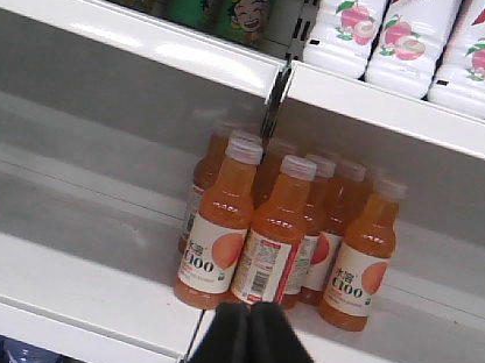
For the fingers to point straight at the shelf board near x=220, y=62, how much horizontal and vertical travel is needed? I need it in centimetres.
1.9 left and 0.8 up

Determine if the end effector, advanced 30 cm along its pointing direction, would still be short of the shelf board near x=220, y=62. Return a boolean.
True

